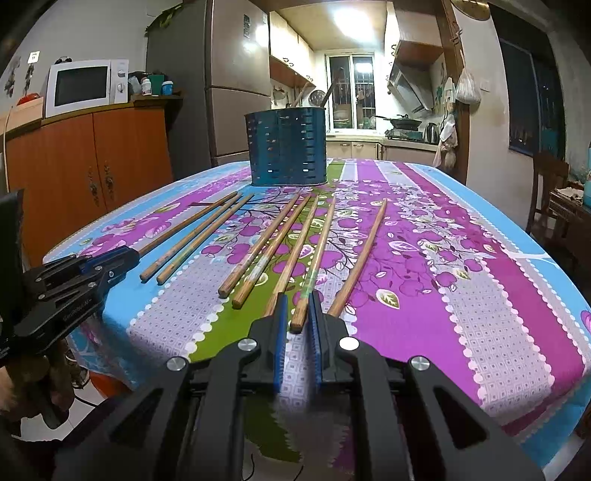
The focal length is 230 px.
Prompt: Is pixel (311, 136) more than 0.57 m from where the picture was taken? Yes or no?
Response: No.

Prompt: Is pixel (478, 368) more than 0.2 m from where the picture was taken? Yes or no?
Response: No.

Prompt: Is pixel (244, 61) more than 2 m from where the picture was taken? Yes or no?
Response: No.

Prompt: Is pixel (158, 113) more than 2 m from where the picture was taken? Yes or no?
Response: No.

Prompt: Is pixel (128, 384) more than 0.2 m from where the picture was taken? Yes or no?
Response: No.

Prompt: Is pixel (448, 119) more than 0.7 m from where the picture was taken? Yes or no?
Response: Yes.

